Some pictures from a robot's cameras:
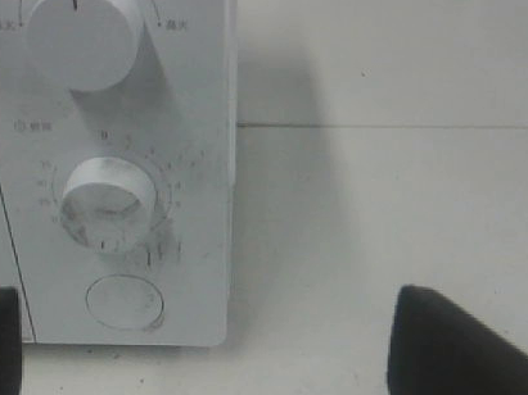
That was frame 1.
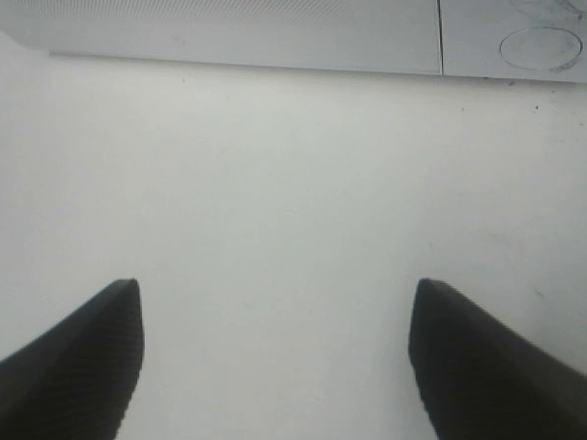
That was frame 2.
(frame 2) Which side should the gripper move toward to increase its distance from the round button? left
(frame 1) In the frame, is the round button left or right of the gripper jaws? left
